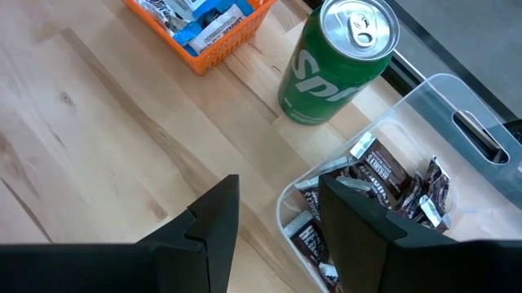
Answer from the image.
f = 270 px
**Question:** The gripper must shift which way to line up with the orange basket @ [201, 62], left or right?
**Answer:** left

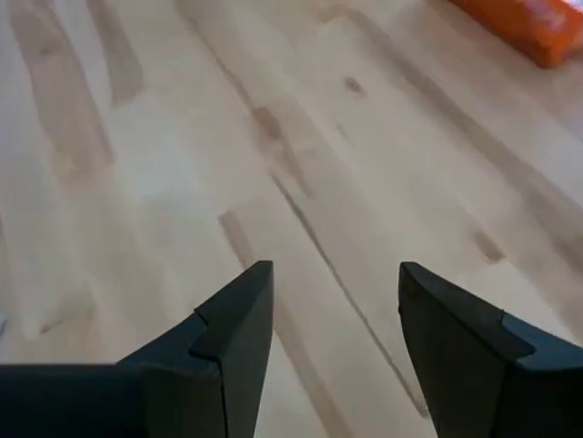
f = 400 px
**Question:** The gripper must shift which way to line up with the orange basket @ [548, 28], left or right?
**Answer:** right

